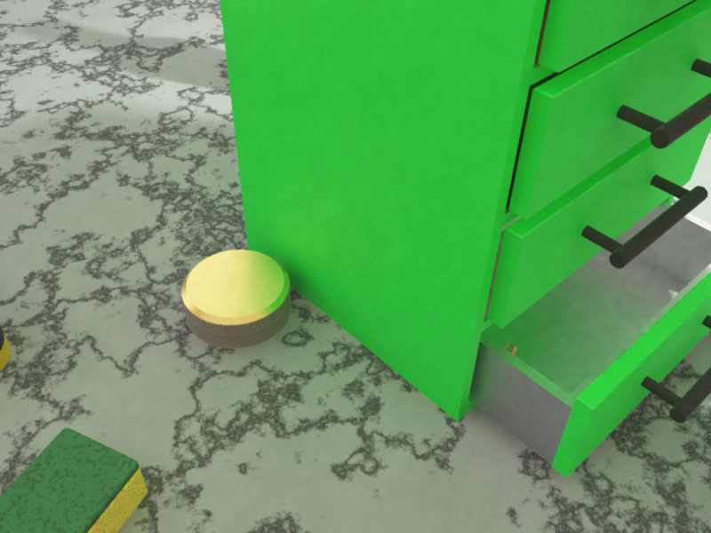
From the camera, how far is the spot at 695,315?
Around 50.1 centimetres.
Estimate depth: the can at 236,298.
Around 56.2 centimetres.
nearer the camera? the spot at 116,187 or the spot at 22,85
The spot at 116,187.
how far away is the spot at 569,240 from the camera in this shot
Around 46.0 centimetres.
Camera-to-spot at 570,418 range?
Around 44.8 centimetres.
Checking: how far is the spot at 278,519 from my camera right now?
Around 46.6 centimetres.
